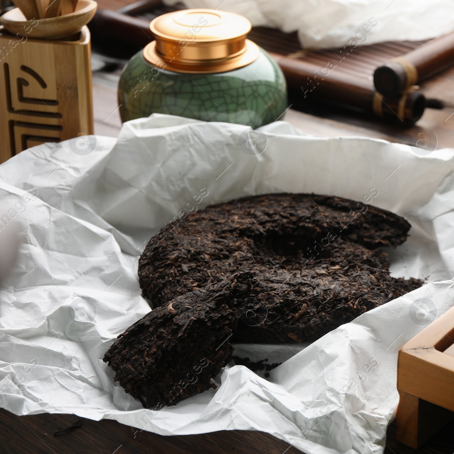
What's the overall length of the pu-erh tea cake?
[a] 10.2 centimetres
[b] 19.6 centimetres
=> b
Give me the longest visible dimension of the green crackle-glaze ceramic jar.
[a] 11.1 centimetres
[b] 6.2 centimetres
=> a
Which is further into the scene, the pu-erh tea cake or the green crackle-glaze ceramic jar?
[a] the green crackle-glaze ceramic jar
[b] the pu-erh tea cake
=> a
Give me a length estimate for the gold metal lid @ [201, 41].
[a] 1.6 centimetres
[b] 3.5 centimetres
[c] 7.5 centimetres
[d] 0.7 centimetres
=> c
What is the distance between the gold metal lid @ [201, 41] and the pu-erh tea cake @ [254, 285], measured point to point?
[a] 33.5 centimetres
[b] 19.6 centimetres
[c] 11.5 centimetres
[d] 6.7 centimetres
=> b
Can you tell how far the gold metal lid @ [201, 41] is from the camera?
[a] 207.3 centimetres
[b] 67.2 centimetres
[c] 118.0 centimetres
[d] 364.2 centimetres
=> b
